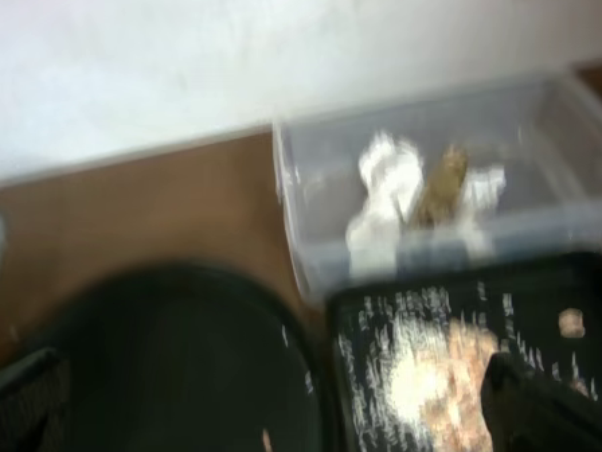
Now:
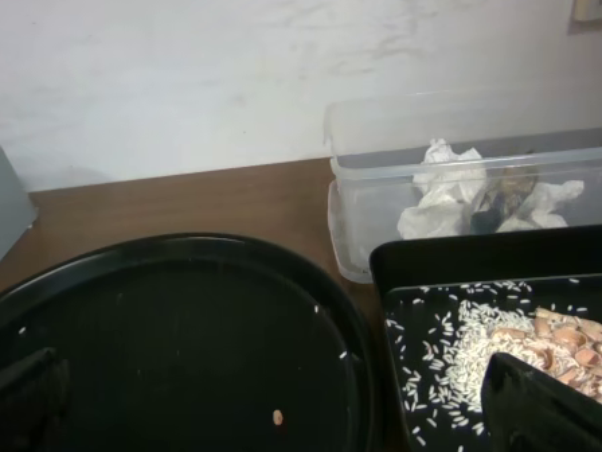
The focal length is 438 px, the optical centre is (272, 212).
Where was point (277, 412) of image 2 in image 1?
[265, 430]
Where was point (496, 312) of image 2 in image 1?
[420, 328]
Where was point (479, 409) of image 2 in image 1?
[403, 421]
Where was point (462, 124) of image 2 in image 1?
[404, 82]
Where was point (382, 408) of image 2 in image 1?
[338, 431]
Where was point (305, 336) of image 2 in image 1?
[279, 363]
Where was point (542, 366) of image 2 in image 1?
[447, 384]
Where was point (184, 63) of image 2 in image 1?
[114, 57]
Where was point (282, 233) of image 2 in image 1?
[245, 240]
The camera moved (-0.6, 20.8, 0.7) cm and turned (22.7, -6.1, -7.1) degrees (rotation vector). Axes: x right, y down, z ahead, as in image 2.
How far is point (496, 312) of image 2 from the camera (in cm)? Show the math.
Match in image 1: (420, 328)
Lens distortion: small
With the camera's turn undone = (420, 328) rotated by (-22.7, 6.1, 7.1) degrees = (484, 589)
Disparity in y = 589 − 312 = 277 px
Pixels from centre = 589 − 212 = 377 px
Depth = (focal length × move down − pixels from centre × move ahead) / disparity = (438 × 20.8 − 377 × 0.7) / 277 = (9110.4 − 263.9) / 277 = 8846.5 / 277 = 31.9 cm
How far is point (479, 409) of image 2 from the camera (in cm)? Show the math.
Match in image 1: (403, 421)
Lens distortion: small
With the camera's turn undone = (403, 421) rotated by (-22.7, 6.1, 7.1) degrees = (464, 749)
Disparity in y = 749 − 409 = 340 px
Pixels from centre = 749 − 212 = 537 px
Depth = (focal length × move down − pixels from centre × move ahead) / disparity = (438 × 20.8 − 537 × 0.7) / 340 = (9110.4 − 375.9) / 340 = 8734.5 / 340 = 25.7 cm
